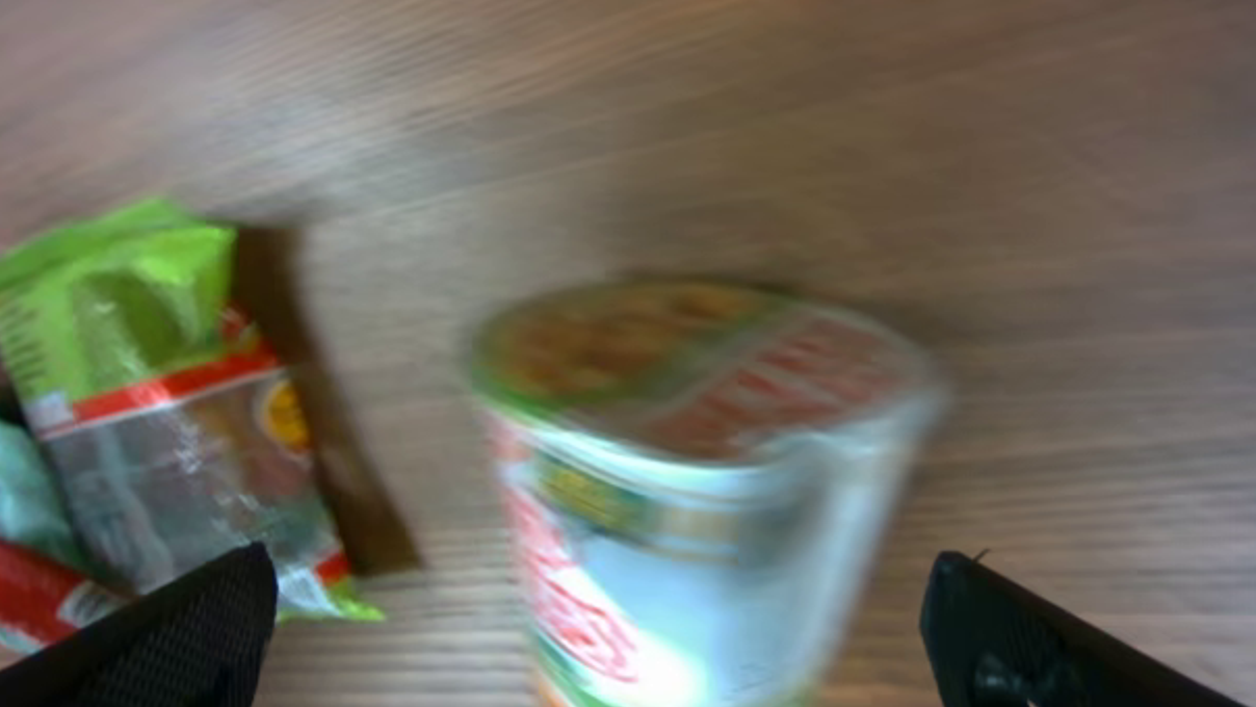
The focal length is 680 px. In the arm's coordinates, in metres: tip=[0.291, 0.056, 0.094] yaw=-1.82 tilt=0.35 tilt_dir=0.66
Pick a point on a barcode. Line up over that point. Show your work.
Barcode: pixel (90, 597)
Where the gripper would land: (702, 380)
Error right in the picture ≈ -0.218 m
Error up in the picture ≈ -0.096 m
Picture right, in the arm's axes = (cos(yaw), sin(yaw)) = (cos(-1.82), sin(-1.82)) = (-0.247, -0.969)
Picture up, in the arm's axes = (-sin(yaw), cos(yaw)) = (0.969, -0.247)
Move = error right · picture right + error up · picture up = -0.218 · (-0.247, -0.969) + (-0.096) · (0.969, -0.247) = (-0.039, 0.235) m
New position = tip + move = (0.291, 0.056) + (-0.039, 0.235) = (0.252, 0.291) m
Length of the move = √((-0.039)² + 0.235²) = 0.238 m
Lined up already (within 0.02 m)? 0.238 ≥ 0.02, so no
